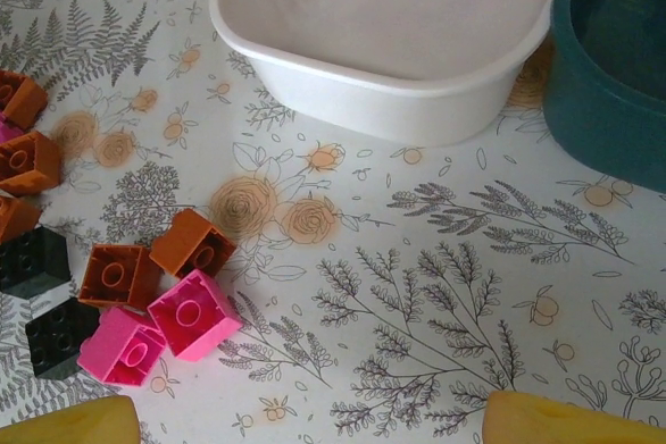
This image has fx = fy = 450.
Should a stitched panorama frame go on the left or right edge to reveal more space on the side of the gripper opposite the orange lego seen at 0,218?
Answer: right
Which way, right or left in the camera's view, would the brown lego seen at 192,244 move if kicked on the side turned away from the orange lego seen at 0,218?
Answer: left
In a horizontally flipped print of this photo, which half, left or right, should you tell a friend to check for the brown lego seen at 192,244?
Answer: right
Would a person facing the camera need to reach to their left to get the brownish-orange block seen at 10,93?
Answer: no
